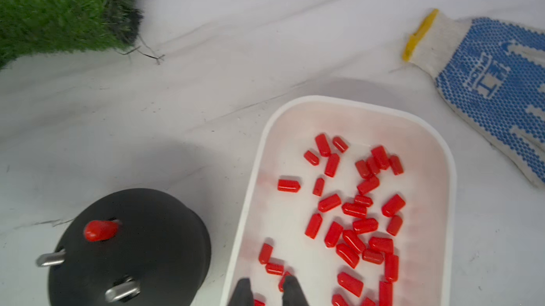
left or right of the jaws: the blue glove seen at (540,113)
right
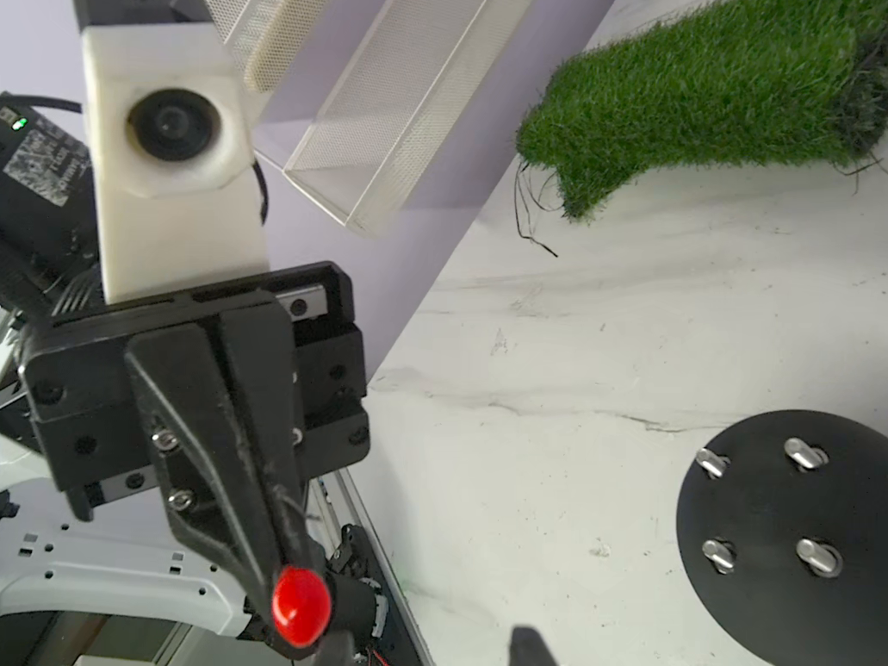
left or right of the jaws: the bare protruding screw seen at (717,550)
right
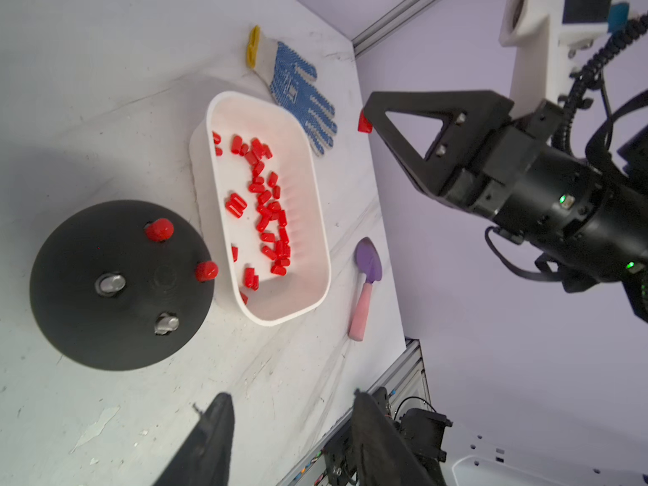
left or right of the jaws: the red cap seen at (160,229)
left
